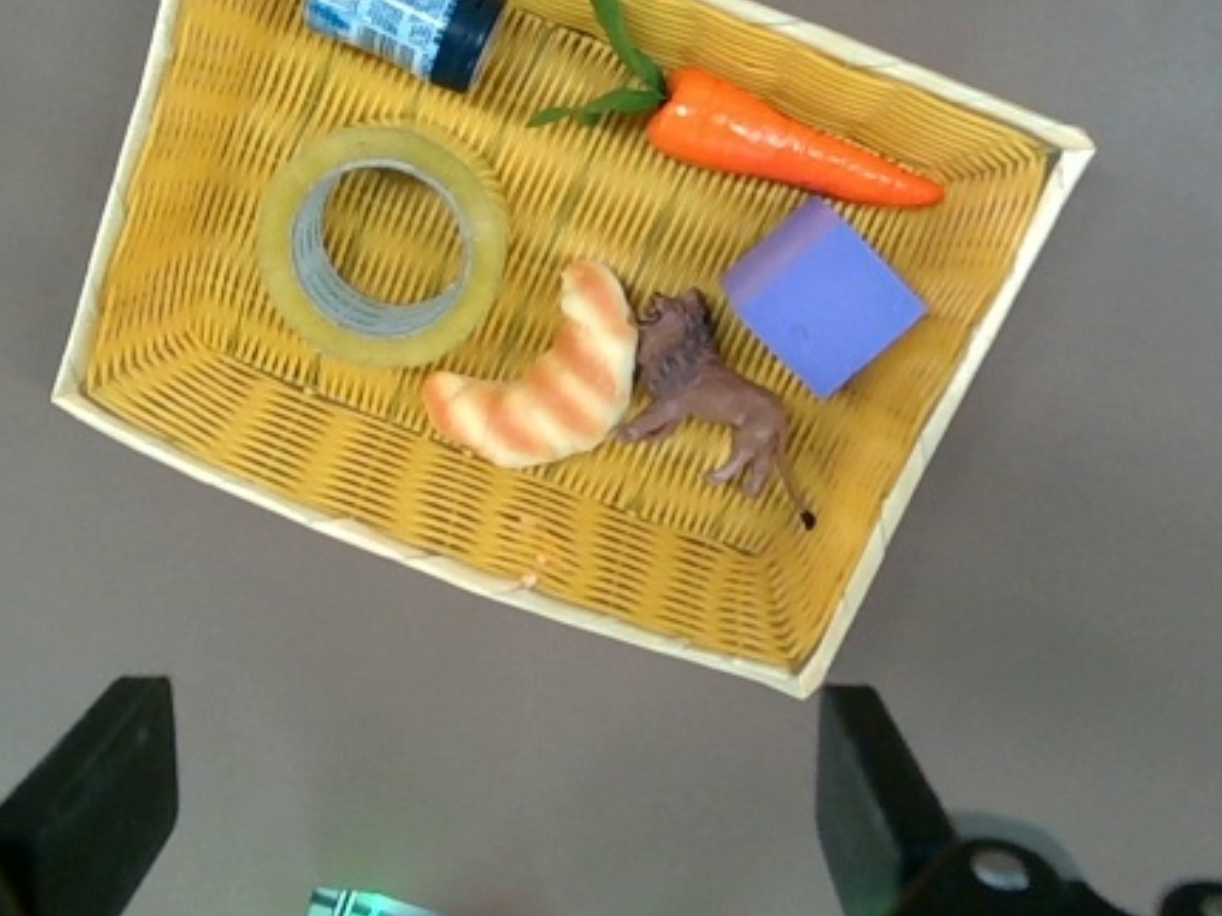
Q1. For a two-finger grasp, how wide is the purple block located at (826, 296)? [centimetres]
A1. About 7.4 cm across.

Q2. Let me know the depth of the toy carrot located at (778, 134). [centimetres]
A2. Looks like 49.1 cm.

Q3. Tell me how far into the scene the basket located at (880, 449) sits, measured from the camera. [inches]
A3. Depth: 19.9 in.

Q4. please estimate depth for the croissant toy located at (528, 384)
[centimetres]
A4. 53.1 cm or so.

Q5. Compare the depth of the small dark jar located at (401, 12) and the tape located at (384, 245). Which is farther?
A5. I'd go with the tape.

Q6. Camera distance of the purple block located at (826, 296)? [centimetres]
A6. Estimated at 47.6 cm.

